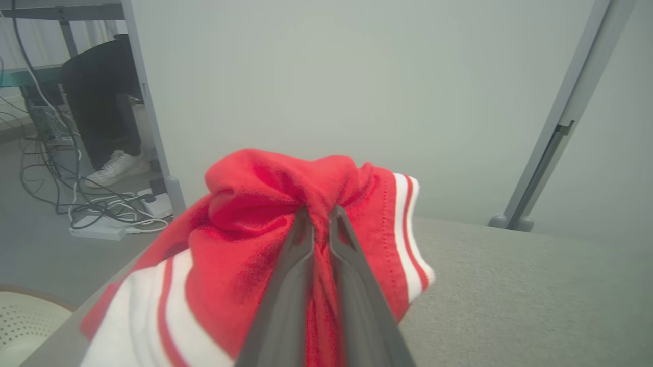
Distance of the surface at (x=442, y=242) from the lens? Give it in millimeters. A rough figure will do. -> 352 millimeters
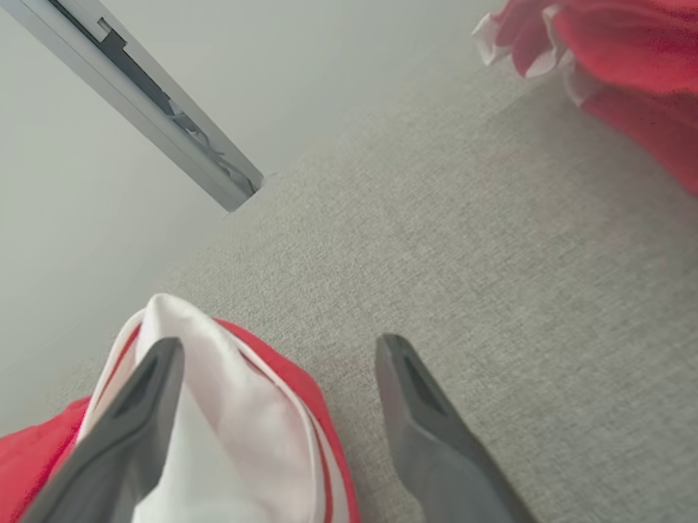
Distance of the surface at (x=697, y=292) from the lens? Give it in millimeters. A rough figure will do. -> 131 millimeters
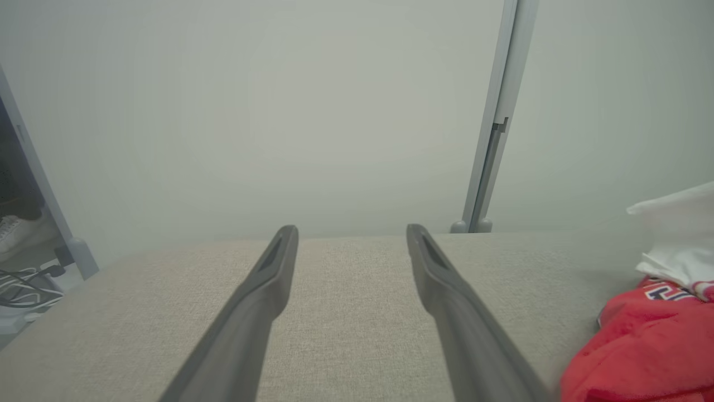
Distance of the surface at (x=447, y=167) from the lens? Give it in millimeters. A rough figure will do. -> 663 millimeters
